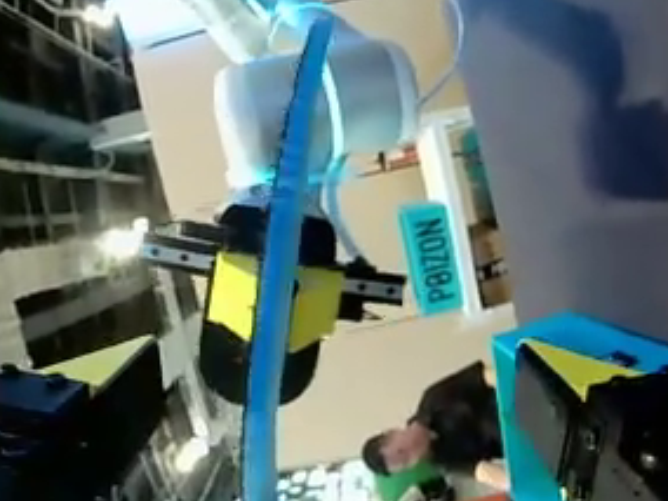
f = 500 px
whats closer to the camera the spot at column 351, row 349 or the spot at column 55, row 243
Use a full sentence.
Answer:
Of the spot at column 351, row 349 and the spot at column 55, row 243, the one in front from the camera's view is the spot at column 351, row 349.
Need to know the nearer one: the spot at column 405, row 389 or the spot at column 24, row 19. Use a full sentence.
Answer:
Comparing how far the spot at column 405, row 389 and the spot at column 24, row 19 are from the camera, the nearer is the spot at column 405, row 389.
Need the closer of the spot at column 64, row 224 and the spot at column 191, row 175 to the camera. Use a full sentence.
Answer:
Between the spot at column 64, row 224 and the spot at column 191, row 175, the lens is nearest to the spot at column 191, row 175.
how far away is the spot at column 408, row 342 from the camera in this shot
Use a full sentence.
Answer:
The camera's distance to the spot at column 408, row 342 comes out to 258 centimetres.
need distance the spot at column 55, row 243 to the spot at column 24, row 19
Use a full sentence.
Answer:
Measured point to point, the spot at column 55, row 243 and the spot at column 24, row 19 are 263 centimetres apart.
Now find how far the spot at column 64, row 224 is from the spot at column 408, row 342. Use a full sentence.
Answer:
A straight line from the spot at column 408, row 342 to the spot at column 64, row 224 would be 450 centimetres long.
